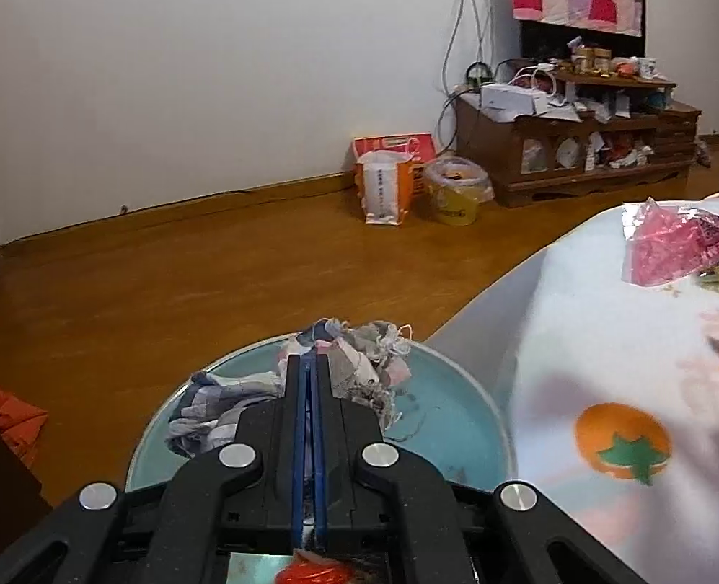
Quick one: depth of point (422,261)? 1.54 metres.
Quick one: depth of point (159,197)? 1.87 metres.
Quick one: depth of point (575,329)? 0.29 metres.
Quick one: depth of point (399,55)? 1.79 metres.
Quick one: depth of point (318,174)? 2.02 metres.
